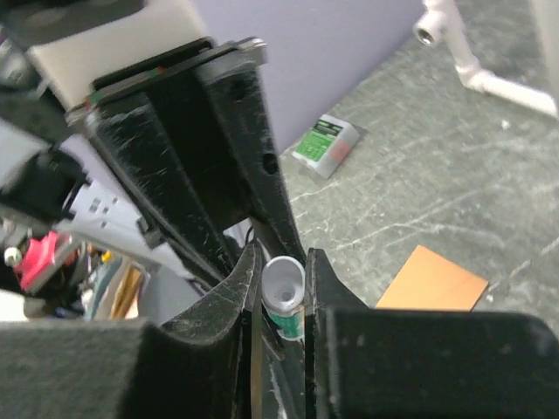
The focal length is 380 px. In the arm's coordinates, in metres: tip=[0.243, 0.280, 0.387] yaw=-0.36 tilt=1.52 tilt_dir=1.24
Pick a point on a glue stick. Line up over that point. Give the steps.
Glue stick: at (282, 277)
Going straight down, the gripper lands at: (506, 400)
Error right in the picture ≈ -0.001 m
Error up in the picture ≈ -0.011 m (measured in the arm's xy plane; from this camera angle, the point appears above the landing spot)
Picture right, in the arm's axes = (cos(yaw), sin(yaw)) = (cos(-0.36), sin(-0.36)) = (0.936, -0.352)
Picture up, in the arm's axes = (-sin(yaw), cos(yaw)) = (0.352, 0.936)
Move = error right × picture right + error up × picture up = -0.001 × (0.936, -0.352) + (-0.011) × (0.352, 0.936) = (-0.005, -0.010) m
Goal = tip + move = (0.243, 0.280) + (-0.005, -0.010) = (0.238, 0.270) m
Length of the move = √((-0.005)² + (-0.010)²) = 0.011 m
Already lined up (within 0.02 m)? 0.011 < 0.02, so yes
